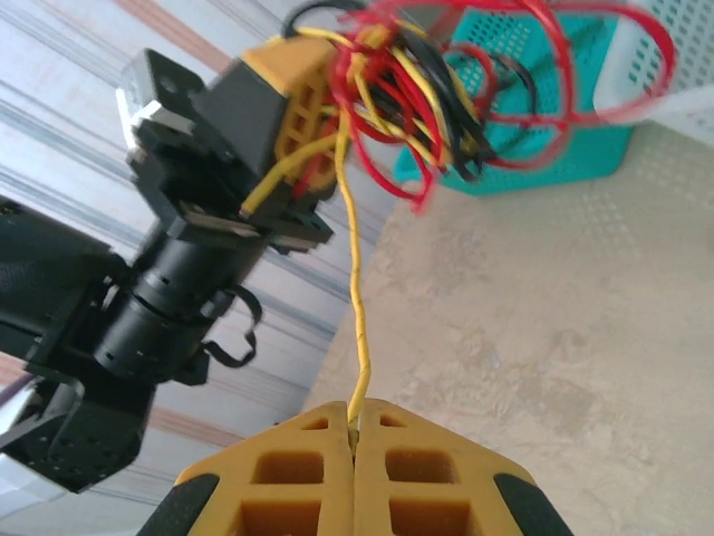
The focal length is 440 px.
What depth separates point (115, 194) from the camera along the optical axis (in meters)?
0.62

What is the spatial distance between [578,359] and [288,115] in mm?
299

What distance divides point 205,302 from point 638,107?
0.29 metres

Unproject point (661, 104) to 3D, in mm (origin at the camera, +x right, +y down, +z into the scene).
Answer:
(189, -99, 268)

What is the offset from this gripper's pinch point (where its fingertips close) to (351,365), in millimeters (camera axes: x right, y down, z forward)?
(-4, 108, 529)

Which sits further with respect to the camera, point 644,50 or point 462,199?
point 462,199

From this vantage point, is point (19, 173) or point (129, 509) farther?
point (129, 509)

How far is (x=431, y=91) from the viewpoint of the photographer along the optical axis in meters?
0.17

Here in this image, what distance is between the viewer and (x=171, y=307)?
8.87 inches

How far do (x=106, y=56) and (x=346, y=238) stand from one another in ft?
1.47

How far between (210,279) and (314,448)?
0.538 ft

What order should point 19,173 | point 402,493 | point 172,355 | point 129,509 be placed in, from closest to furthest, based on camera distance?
point 402,493, point 172,355, point 19,173, point 129,509

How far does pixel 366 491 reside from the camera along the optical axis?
6.0 cm

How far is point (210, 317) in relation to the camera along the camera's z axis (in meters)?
0.24

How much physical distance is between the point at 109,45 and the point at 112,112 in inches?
3.62

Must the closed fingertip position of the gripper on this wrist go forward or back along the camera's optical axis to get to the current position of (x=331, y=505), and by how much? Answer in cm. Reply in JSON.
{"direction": "back", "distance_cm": 3.7}

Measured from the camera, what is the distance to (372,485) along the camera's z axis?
62 mm

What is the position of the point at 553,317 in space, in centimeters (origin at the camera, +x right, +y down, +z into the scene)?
(17.7, 4.6, 38.8)

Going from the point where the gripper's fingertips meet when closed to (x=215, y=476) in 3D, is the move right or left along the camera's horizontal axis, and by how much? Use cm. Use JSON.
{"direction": "left", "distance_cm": 2.1}

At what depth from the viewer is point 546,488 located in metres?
0.33

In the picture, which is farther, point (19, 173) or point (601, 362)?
point (19, 173)

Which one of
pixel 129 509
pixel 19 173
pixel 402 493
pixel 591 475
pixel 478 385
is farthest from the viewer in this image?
pixel 129 509

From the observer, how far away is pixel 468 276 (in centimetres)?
50.9

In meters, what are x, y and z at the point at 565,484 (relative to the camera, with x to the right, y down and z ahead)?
(0.153, 0.158, 0.315)

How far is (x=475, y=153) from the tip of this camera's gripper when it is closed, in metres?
0.12

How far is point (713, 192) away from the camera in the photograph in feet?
1.06

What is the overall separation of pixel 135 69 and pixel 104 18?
49.2cm
